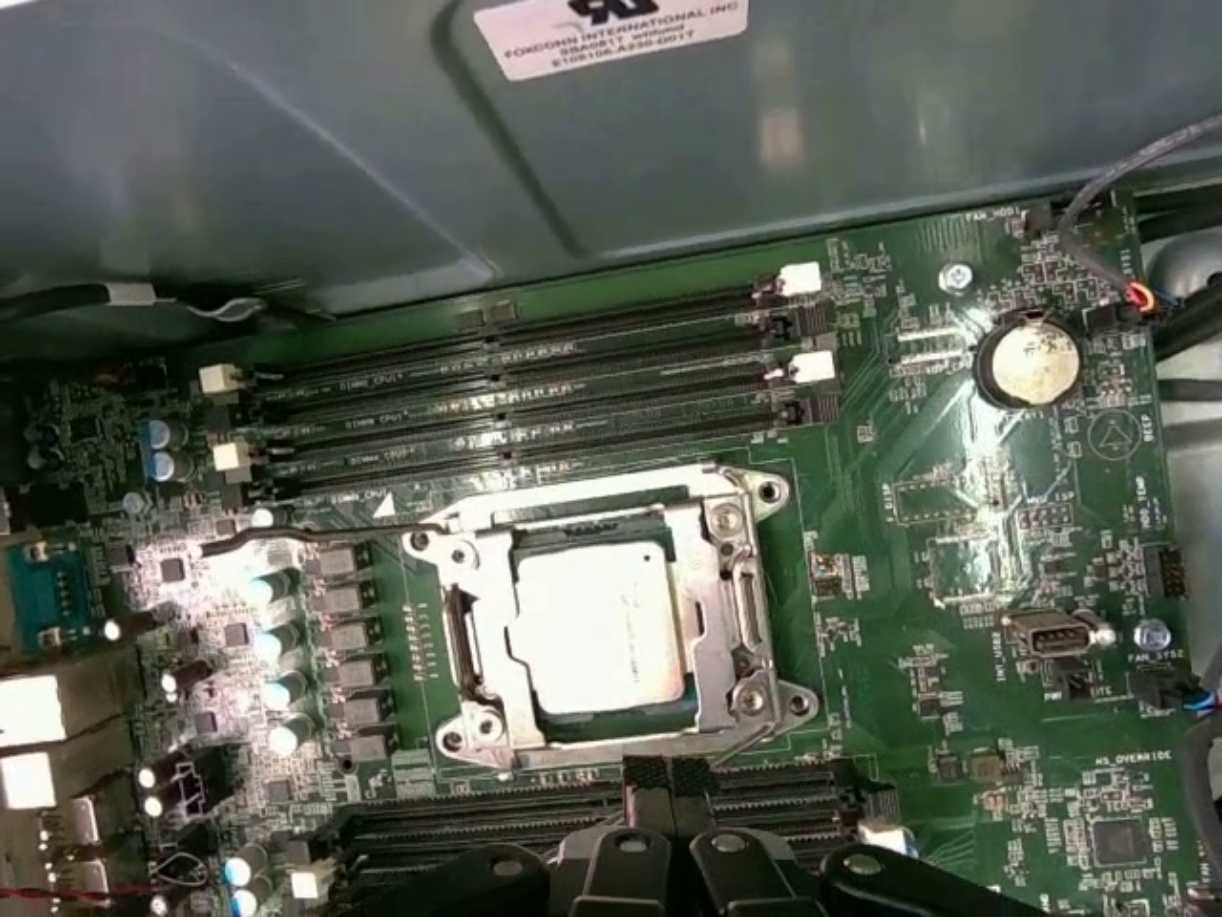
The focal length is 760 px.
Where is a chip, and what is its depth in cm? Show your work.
Location: (1117, 841)
Edges: (1092, 845), (1147, 840)
Size in the image = √((1147 - 1092)² + (845 - 840)²) = 55 px
Real size ≈ 1.3 cm
Distance from the camera = focal length · real size / size in the image = 760 · 1.3 / 55 = 18.0 cm
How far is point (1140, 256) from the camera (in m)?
0.182
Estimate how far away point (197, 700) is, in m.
0.216
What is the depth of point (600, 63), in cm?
9.5
